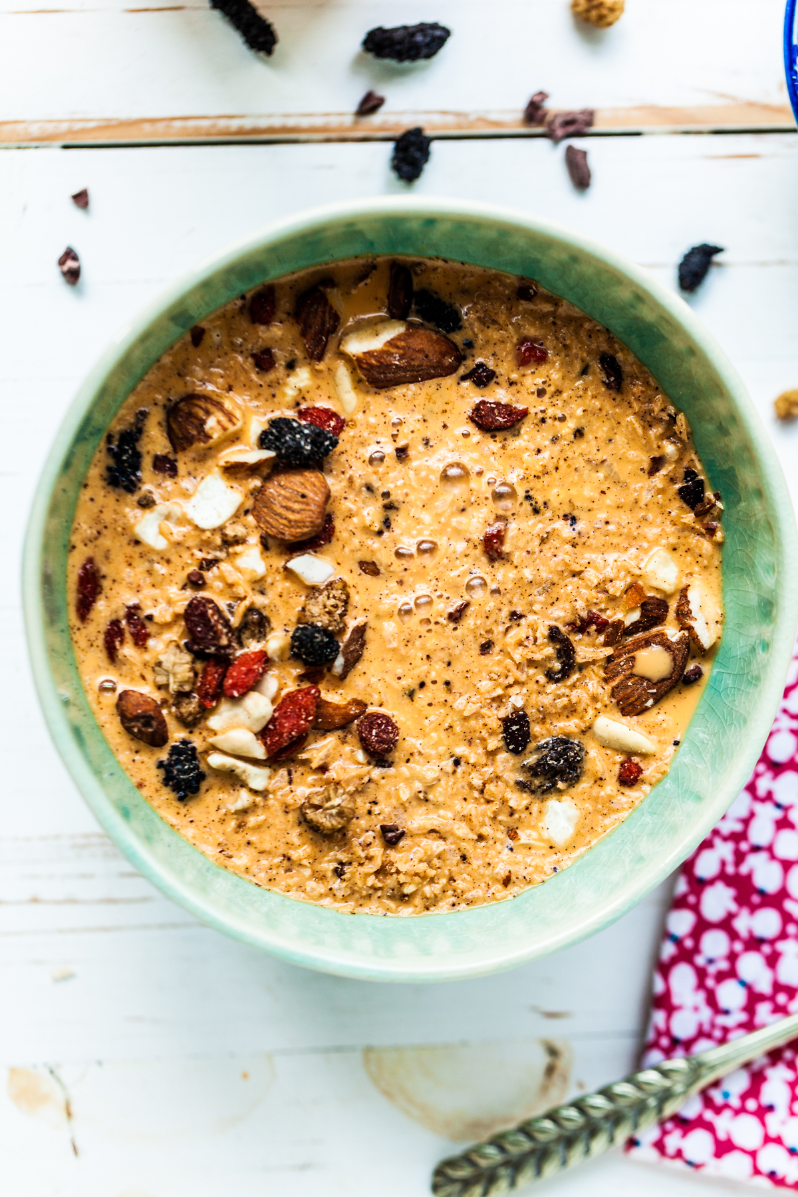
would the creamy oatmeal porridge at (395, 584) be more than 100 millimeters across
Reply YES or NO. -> YES
